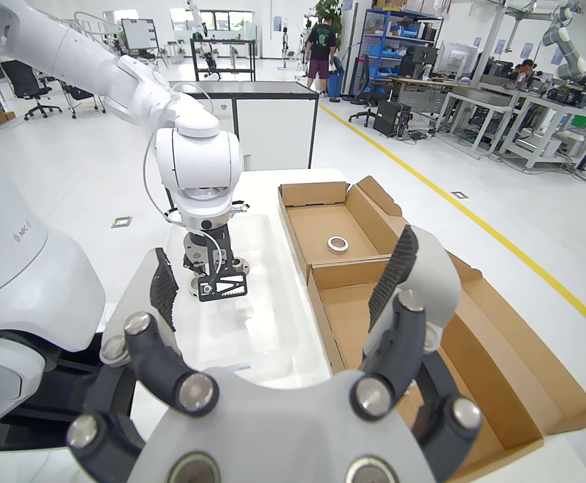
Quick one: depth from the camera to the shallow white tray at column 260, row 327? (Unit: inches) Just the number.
16.4
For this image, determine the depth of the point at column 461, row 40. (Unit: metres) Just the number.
4.013
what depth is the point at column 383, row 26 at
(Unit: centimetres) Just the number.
434.2
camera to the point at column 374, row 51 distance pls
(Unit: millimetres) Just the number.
4487
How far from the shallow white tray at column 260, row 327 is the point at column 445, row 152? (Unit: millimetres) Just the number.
3736
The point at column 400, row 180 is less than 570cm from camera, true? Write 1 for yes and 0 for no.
1
